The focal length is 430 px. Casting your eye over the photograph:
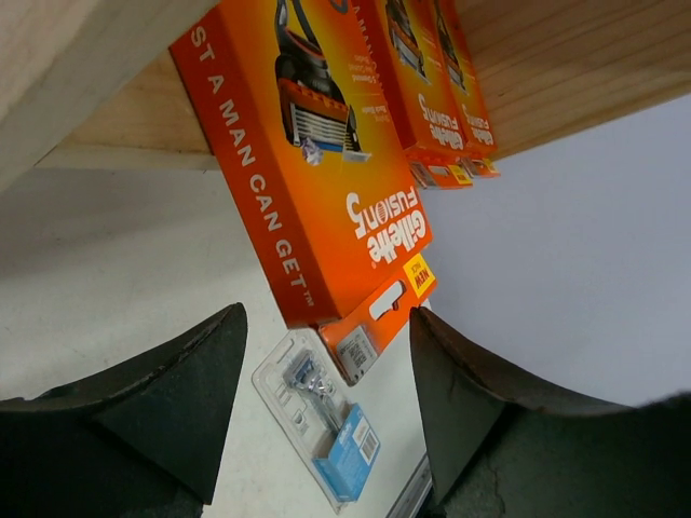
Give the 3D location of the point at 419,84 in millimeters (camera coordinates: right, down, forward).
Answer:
(46, -109, 256)

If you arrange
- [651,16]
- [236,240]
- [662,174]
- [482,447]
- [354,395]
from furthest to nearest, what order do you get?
[662,174] > [354,395] > [236,240] > [651,16] > [482,447]

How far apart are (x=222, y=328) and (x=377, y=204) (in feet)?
0.279

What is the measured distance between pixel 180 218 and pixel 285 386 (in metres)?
0.195

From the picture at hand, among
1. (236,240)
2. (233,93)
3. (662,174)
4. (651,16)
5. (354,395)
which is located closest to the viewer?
(233,93)

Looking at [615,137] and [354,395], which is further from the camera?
[615,137]

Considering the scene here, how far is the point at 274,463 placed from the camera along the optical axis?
40.4 centimetres

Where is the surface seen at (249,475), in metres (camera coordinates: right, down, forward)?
(-0.084, 0.189, 0.378)

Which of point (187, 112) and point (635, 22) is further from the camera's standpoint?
point (635, 22)

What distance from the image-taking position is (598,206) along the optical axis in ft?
2.149

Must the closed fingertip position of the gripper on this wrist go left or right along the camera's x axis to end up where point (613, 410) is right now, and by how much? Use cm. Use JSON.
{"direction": "right", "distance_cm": 3.3}

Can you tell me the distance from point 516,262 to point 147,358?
733 mm

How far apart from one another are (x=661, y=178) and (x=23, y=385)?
0.771 metres

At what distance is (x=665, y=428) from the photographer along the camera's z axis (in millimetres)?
35

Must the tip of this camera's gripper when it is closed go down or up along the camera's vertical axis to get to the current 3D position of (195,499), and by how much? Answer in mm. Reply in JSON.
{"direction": "down", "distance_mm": 38}

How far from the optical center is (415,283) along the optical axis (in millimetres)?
203

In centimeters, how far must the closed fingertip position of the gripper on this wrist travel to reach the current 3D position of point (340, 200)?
4.0

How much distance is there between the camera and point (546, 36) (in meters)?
0.359

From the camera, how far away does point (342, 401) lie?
0.500 metres

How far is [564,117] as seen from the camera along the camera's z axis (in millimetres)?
364

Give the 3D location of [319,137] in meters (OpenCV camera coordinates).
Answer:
(-0.009, -0.044, 0.149)

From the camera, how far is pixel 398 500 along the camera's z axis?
1.833 feet

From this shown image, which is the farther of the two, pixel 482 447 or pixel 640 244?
pixel 640 244

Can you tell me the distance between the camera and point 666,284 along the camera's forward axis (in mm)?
635

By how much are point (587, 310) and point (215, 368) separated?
0.734 metres

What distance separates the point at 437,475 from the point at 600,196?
0.680m

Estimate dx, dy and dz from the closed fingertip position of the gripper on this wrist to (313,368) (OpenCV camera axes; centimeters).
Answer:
(-2.7, 9.7, 31.4)
